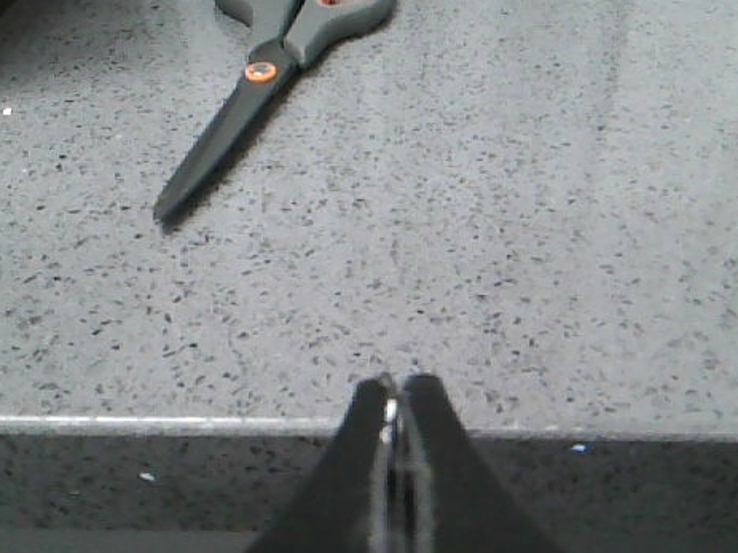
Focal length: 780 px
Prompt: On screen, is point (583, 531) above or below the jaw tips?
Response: below

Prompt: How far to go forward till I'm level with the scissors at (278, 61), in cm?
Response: 18.4

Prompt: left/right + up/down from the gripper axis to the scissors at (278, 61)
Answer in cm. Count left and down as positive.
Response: 4.1, -2.6

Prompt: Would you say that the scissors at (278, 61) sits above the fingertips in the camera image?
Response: yes

